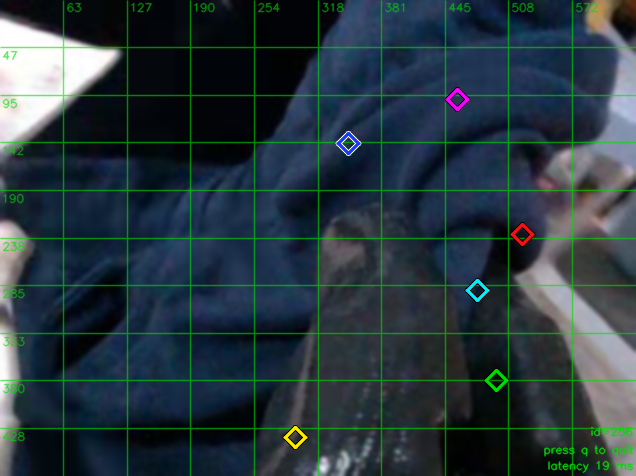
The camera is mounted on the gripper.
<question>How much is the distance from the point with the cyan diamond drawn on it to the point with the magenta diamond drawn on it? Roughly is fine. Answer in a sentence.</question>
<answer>The point with the magenta diamond drawn on it lies at a distance from the point with the cyan diamond drawn on it of about 32 mm.</answer>
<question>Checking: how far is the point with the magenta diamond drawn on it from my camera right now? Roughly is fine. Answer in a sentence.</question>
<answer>From where the picture was taken, the point with the magenta diamond drawn on it is about 94 mm away.</answer>
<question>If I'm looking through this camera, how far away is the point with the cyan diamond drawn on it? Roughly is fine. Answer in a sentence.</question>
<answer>The distance between the camera and the point with the cyan diamond drawn on it comes out to 79 mm.</answer>
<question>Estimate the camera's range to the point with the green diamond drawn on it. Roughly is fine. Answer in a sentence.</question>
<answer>The camera sees the point with the green diamond drawn on it at a depth of 67 mm.</answer>
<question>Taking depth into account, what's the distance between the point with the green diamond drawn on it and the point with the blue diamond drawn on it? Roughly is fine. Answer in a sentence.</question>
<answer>The direct distance between the point with the green diamond drawn on it and the point with the blue diamond drawn on it works out to 52 mm.</answer>
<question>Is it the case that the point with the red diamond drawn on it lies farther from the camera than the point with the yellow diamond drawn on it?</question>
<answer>Yes.</answer>
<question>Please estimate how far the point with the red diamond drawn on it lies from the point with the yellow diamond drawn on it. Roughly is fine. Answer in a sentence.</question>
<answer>The 3D distance between the point with the red diamond drawn on it and the point with the yellow diamond drawn on it comes to 47 mm.</answer>
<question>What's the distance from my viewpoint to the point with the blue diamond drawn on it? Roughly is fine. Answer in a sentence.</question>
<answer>The camera is separated from the point with the blue diamond drawn on it by 105 mm.</answer>
